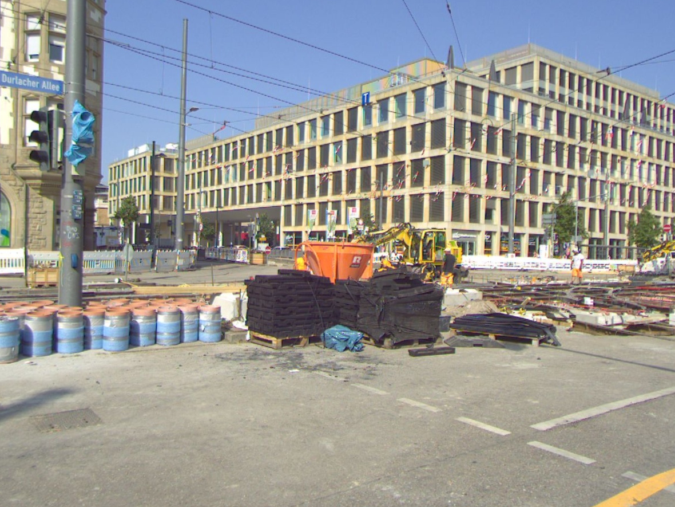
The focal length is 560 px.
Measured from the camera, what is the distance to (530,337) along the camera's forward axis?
29.8 ft

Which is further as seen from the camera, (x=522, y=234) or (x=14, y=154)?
(x=522, y=234)

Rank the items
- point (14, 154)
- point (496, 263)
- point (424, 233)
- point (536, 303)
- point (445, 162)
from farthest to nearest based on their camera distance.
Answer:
point (445, 162) → point (496, 263) → point (424, 233) → point (14, 154) → point (536, 303)

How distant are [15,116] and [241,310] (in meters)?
20.3

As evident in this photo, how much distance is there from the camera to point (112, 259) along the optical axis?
1016 inches

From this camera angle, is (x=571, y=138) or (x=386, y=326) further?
(x=571, y=138)

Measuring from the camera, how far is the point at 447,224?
197ft

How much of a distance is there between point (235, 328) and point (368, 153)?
201 ft

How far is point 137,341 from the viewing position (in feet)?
25.0

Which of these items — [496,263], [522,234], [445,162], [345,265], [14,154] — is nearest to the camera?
[345,265]

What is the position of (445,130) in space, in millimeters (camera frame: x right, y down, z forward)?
(11101, -12191, 59730)

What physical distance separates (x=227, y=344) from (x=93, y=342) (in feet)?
5.95

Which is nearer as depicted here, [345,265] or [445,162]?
[345,265]

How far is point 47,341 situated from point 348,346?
4031 mm

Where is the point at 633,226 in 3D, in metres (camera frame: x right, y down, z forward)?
(36.29, -3.30, 73.66)

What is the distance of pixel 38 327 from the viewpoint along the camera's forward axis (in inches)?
266

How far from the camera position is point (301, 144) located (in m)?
78.7

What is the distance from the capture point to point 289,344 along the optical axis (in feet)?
26.2

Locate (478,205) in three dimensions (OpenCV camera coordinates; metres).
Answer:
(15.25, -4.97, 63.45)

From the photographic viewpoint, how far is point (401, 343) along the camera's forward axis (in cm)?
847

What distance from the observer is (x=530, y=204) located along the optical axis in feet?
231

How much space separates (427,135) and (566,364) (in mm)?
56633

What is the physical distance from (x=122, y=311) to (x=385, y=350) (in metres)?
3.70
